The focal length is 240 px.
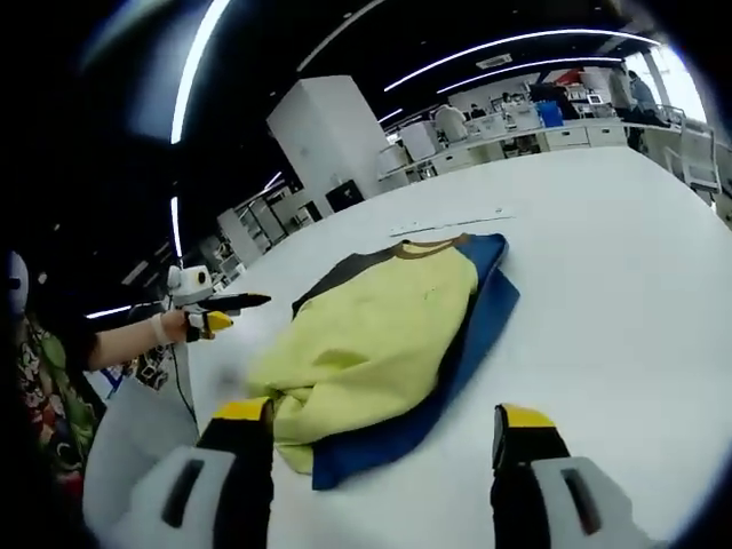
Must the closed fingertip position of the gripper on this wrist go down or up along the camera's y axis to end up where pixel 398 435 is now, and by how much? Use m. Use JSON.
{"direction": "down", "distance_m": 0.051}

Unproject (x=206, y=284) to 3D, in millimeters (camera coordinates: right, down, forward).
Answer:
(-330, -16, 368)

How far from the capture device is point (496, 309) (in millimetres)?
206

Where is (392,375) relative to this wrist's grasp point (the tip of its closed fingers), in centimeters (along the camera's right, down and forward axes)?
(-0.2, 1.1, 5.7)

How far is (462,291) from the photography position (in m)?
0.23

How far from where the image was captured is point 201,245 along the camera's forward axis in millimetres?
4610

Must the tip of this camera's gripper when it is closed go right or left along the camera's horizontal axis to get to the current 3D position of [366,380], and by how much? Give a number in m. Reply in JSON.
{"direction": "left", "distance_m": 0.024}

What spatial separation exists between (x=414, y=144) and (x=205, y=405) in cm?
257.2

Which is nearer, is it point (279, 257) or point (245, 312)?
point (245, 312)

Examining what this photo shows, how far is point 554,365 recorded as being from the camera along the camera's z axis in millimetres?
139

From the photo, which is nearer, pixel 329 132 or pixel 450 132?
pixel 329 132

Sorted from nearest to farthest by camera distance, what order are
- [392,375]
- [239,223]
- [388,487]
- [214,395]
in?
[388,487] < [392,375] < [214,395] < [239,223]

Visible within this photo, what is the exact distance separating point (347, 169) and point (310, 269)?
2.45 m

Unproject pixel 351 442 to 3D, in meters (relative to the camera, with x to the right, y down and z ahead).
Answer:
(-0.024, 0.118, 0.164)

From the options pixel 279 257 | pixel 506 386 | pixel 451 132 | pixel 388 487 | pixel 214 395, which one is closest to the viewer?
pixel 388 487

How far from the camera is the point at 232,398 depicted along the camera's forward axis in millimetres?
304

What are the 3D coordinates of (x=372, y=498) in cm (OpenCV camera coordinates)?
(-0.6, 14.2, 12.2)

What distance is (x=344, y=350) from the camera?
0.798 feet

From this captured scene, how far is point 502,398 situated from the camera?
5.66 inches

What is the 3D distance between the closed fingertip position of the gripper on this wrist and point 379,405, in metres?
0.06

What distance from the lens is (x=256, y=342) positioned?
16.85 inches

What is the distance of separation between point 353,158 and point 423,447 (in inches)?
119.04

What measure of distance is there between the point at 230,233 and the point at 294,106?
151.00 inches

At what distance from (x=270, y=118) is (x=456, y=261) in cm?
375.6

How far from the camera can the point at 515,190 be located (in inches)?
17.41

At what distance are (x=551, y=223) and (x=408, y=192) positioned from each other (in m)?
0.71

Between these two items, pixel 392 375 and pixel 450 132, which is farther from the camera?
pixel 450 132
